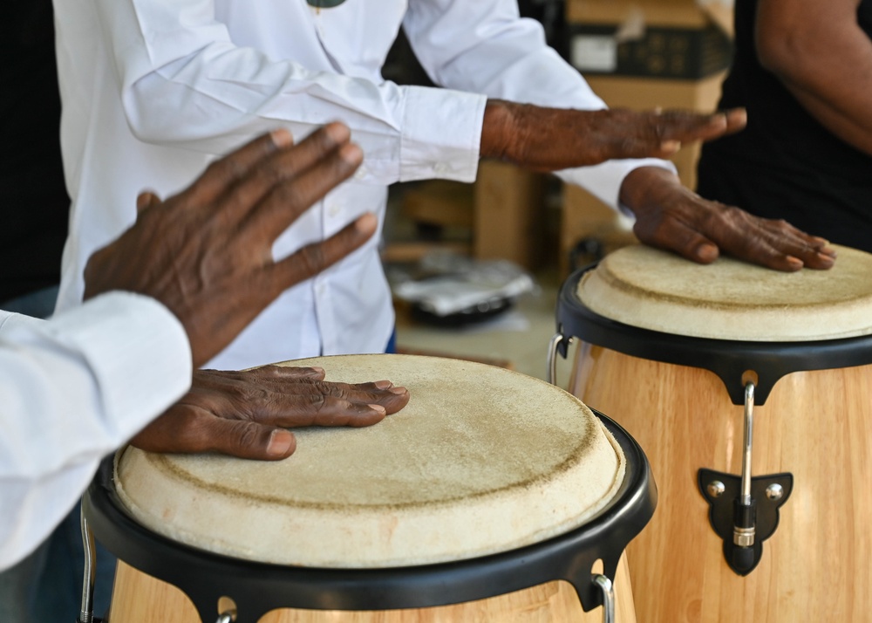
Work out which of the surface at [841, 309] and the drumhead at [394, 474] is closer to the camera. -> Pretty sure it's the drumhead at [394, 474].
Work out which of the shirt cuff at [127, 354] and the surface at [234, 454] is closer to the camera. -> Pretty sure it's the shirt cuff at [127, 354].
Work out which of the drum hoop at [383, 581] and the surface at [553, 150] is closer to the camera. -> Pretty sure it's the drum hoop at [383, 581].
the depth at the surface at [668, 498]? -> 107.7 centimeters.
